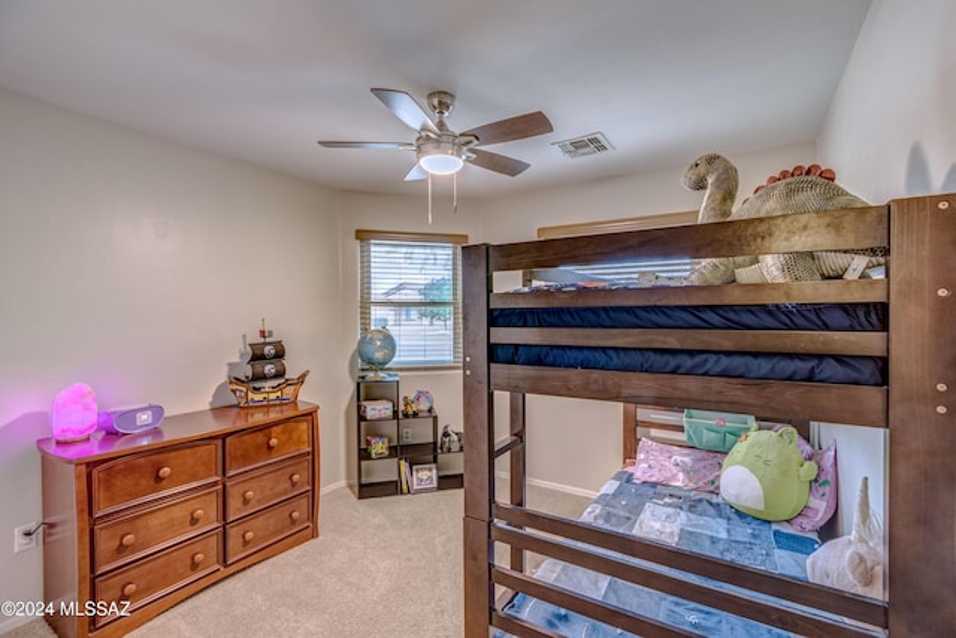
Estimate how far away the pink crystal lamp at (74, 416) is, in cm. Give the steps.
Edges: (74, 383), (74, 442)
True size ≈ 28.5 cm
Size in the image = 442 - 383 = 59 px
Focal length ≈ 430 px
Depth = focal length * true size / size in the image = 430 * 28.5 / 59 = 207.7 cm
